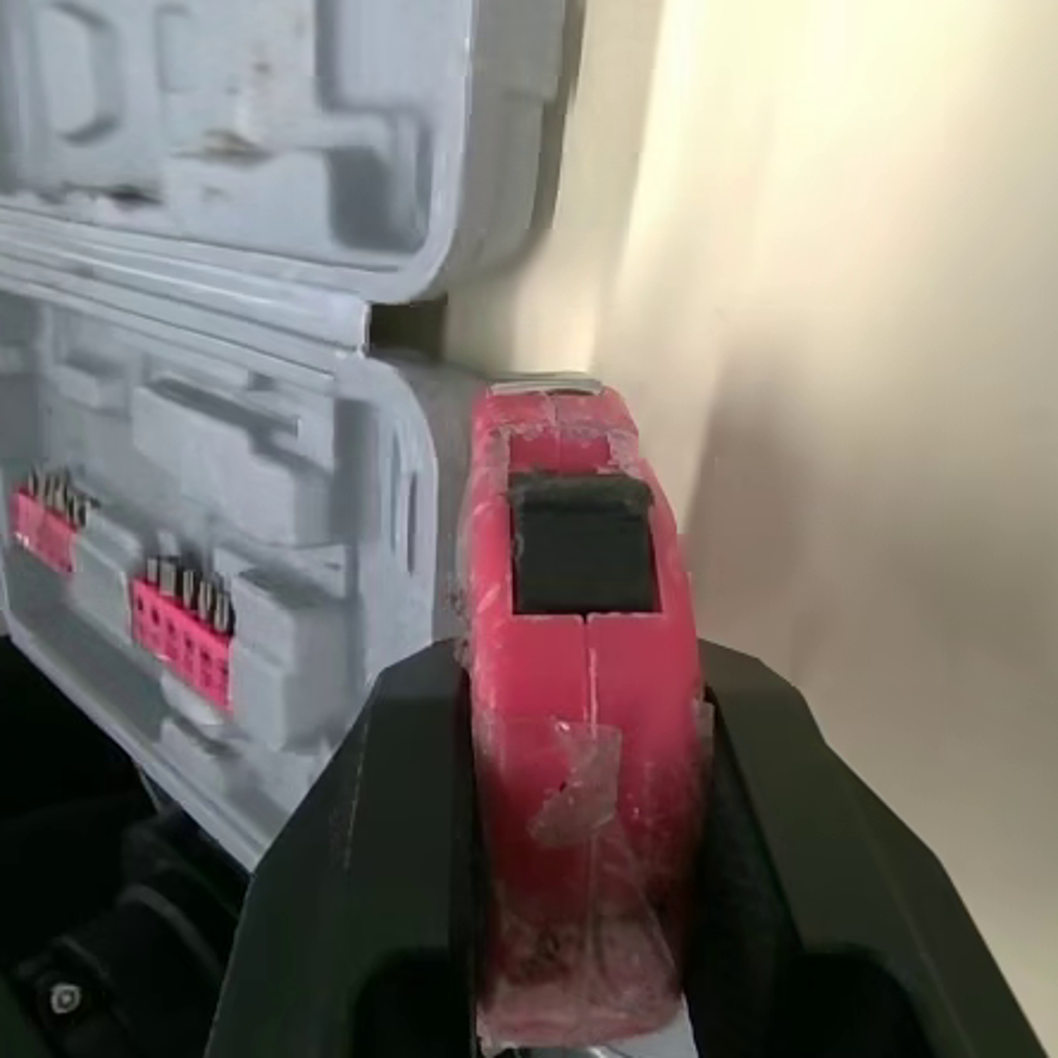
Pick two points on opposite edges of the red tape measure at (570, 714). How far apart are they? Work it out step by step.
Actual size ≈ 1.7 cm
Edges: (472, 717), (705, 711)
Size in the image = √((705 − 472)² + (717 − 711)²) = 233 px
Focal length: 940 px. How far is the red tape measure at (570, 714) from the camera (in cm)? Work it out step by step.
Distance from the camera = focal length × actual size / size in the image = 940 × 1.7 / 233 = 6.9 cm
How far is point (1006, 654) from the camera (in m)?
0.103
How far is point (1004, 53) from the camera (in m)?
0.091
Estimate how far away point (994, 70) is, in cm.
9.2
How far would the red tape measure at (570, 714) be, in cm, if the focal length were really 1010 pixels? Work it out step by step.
Distance from the camera = focal length × actual size / size in the image = 1010 × 1.7 / 233 = 7.4 cm
